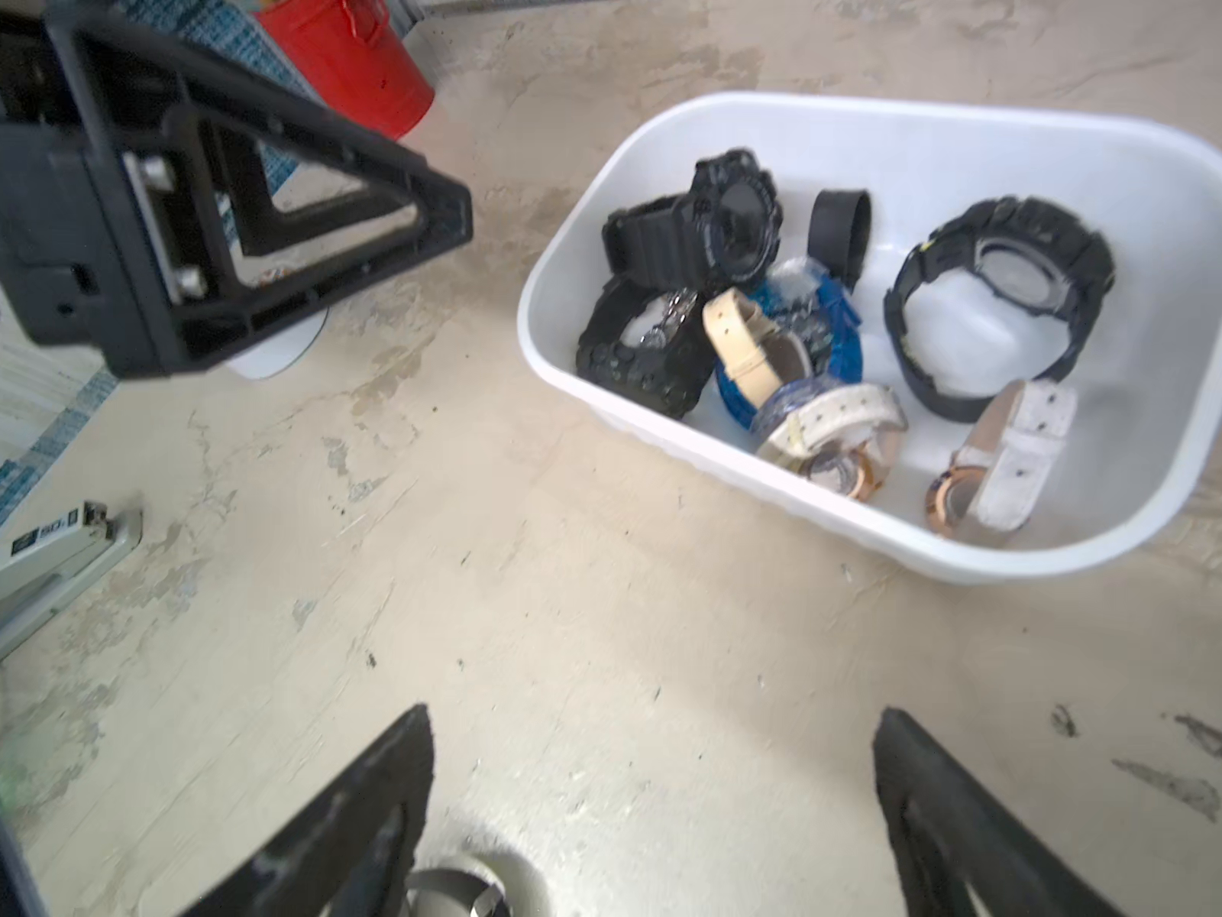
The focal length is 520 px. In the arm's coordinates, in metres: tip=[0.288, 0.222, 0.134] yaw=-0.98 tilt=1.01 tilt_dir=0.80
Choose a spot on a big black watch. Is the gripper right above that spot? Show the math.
Big black watch: pixel (700, 240)
Where the gripper would land: (758, 759)
Error right in the image ≈ 0.005 m, after correcting for the viewing angle (in raw pixels, the point is left of the landing spot)
Error up in the image ≈ 0.171 m
Image right, in the arm's axes = (cos(yaw), sin(yaw)) = (cos(-0.98), sin(-0.98)) = (0.557, -0.830)
Image up, in the arm's axes = (-sin(yaw), cos(yaw)) = (0.830, 0.557)
Move = error right · image right + error up · image up = 0.005 · (0.557, -0.830) + 0.171 · (0.830, 0.557) = (0.145, 0.091) m
Target = tip + move = (0.288, 0.222) + (0.145, 0.091) = (0.433, 0.313) m
Distance to move = √(0.145² + 0.091²) = 0.171 m
Lined up (within 0.02 m)? 0.171 ≥ 0.02, so no
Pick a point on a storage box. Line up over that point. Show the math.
Storage box: pixel (1175, 205)
Where the gripper would land: (758, 759)
Error right in the image ≈ 0.165 m
Error up in the image ≈ 0.153 m
Image right, in the arm's axes = (cos(yaw), sin(yaw)) = (cos(-0.98), sin(-0.98)) = (0.557, -0.830)
Image up, in the arm's axes = (-sin(yaw), cos(yaw)) = (0.830, 0.557)
Move = error right · image right + error up · image up = 0.165 · (0.557, -0.830) + 0.153 · (0.830, 0.557) = (0.219, -0.052) m
Target = tip + move = (0.288, 0.222) + (0.219, -0.052) = (0.507, 0.170) m
Distance to move = √(0.219² + (-0.052)²) = 0.225 m
Already lined up (within 0.02 m)? 0.225 ≥ 0.02, so no
